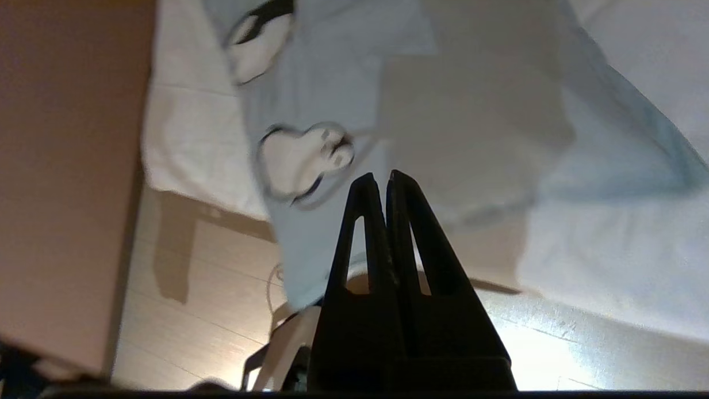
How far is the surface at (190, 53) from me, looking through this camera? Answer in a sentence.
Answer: The z-distance from the camera to the surface at (190, 53) is 0.556 meters.
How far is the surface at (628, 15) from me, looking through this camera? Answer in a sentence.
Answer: The z-distance from the camera to the surface at (628, 15) is 0.335 meters.
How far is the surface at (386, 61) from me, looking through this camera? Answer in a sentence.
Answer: The z-distance from the camera to the surface at (386, 61) is 0.275 meters.
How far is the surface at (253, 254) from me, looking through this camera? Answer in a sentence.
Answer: The z-distance from the camera to the surface at (253, 254) is 1.301 meters.
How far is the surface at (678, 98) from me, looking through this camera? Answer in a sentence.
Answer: The z-distance from the camera to the surface at (678, 98) is 0.314 meters.
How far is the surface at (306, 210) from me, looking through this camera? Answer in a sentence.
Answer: The z-distance from the camera to the surface at (306, 210) is 0.336 meters.
